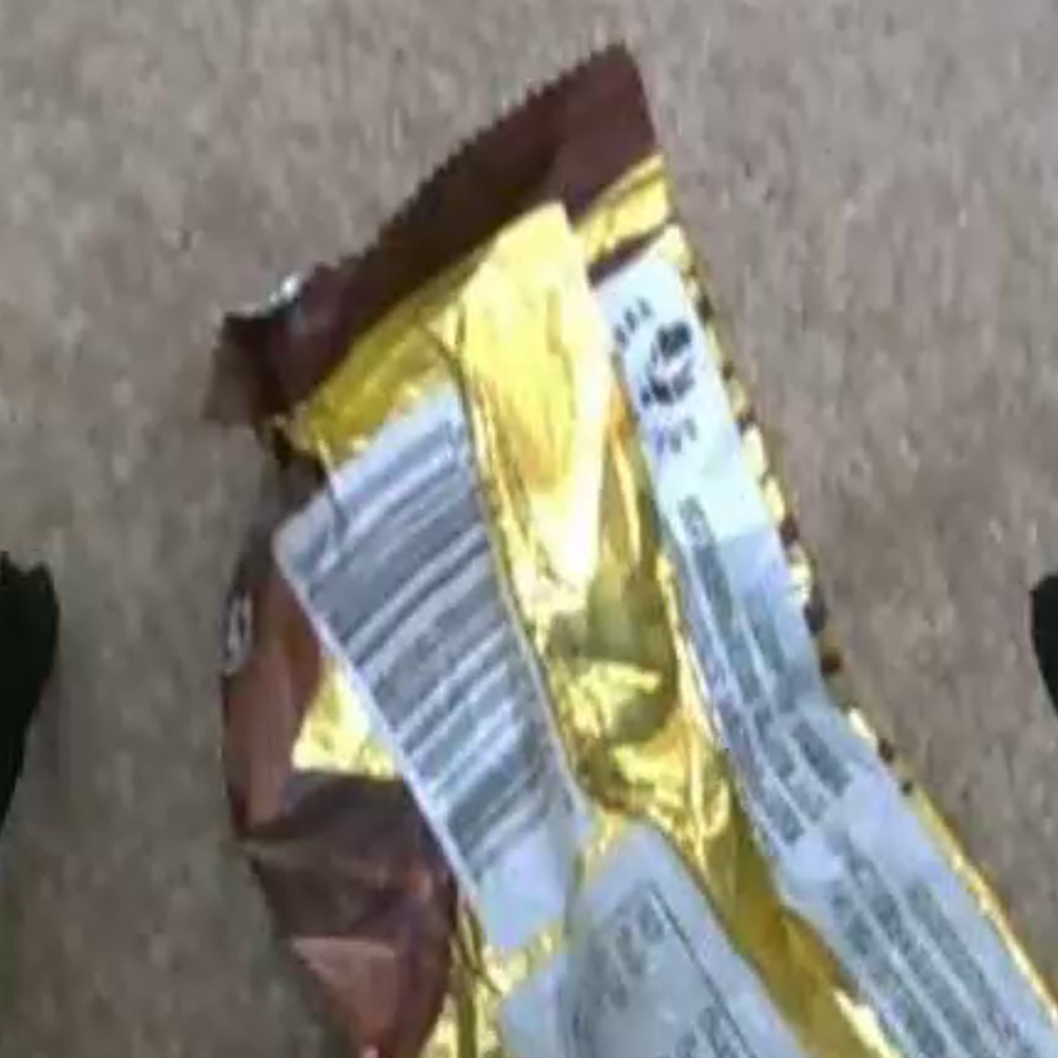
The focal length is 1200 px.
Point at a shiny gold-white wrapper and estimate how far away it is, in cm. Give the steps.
Location: (643, 832)
Edges: (337, 1026), (892, 743)
Span in the image = √((892 - 337)² + (1026 - 743)²) = 623 px
Real span ≈ 7.2 cm
Distance from the camera = focal length × real span / span in the image = 1200 × 7.2 / 623 = 13.9 cm
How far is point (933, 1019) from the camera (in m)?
0.137
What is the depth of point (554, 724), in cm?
13.3
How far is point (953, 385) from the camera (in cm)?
18.0
